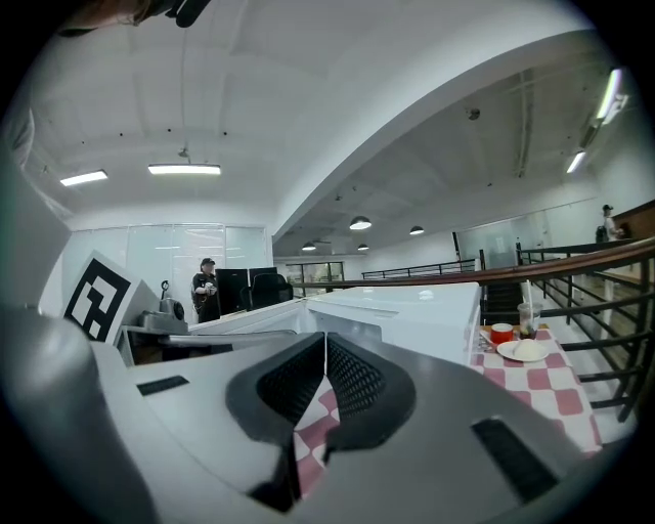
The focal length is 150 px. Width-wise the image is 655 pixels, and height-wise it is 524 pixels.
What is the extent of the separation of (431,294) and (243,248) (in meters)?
3.559

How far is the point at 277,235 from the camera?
348.1 centimetres

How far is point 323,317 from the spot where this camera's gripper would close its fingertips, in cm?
44.4

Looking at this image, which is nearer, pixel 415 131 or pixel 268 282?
pixel 268 282

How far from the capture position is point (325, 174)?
1.615m

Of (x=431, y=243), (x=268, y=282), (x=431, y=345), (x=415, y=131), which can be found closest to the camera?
(x=431, y=345)

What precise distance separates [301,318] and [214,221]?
3541mm

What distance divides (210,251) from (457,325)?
3.745m

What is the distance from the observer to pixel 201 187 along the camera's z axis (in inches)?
106.60

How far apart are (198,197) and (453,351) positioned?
4.244m

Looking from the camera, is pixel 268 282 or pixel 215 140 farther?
pixel 215 140

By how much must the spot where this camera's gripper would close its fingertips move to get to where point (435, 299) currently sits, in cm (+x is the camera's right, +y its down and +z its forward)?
(20.2, 1.8, 14.0)

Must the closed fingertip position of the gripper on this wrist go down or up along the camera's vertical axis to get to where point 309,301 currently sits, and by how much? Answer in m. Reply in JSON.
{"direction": "down", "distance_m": 0.071}

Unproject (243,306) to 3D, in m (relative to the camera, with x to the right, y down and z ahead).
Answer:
(-0.931, 0.500, 1.530)

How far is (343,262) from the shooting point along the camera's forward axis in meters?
6.501

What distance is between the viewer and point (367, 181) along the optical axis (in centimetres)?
343.4

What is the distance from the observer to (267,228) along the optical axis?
3426 mm

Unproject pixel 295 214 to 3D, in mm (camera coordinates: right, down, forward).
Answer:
(-555, -774, 2496)

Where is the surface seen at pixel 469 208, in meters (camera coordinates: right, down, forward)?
(4.181, -1.561, 3.537)

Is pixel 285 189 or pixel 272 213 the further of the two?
pixel 272 213

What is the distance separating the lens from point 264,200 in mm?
3428

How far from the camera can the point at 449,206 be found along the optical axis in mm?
4003

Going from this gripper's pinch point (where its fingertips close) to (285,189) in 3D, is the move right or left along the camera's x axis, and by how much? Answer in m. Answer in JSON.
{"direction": "left", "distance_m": 0.857}

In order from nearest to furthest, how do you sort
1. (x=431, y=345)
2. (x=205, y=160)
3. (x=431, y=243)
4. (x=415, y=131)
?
(x=431, y=345)
(x=415, y=131)
(x=205, y=160)
(x=431, y=243)

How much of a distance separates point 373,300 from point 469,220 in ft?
17.844

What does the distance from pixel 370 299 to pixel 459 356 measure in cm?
21.3

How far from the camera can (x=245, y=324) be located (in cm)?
29.5
